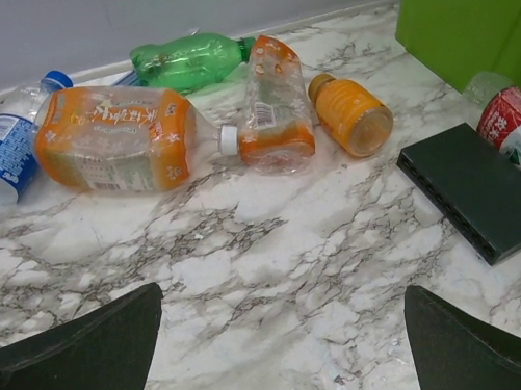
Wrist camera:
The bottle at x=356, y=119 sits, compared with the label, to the right in the photo.
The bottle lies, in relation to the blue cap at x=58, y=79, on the right side of it in the image.
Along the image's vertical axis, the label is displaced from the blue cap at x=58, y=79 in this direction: down.
